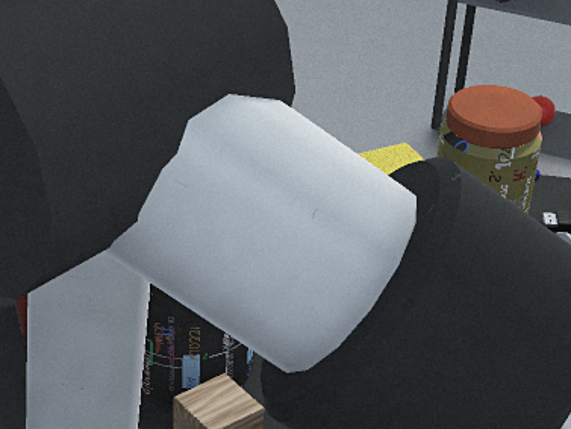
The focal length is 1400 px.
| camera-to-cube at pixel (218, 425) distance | 803 mm |
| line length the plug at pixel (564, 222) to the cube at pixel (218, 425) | 359 mm |
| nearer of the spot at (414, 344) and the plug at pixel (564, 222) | The spot at (414, 344) |
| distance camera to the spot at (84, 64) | 252 mm |
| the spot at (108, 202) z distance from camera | 259 mm |
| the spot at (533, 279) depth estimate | 284 mm |
